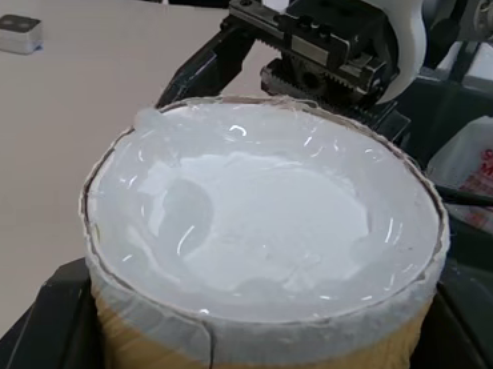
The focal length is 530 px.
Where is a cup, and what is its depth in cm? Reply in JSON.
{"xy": [261, 312], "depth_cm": 6.1}
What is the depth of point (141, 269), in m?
0.07
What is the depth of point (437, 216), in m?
0.07
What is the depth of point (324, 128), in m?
0.09
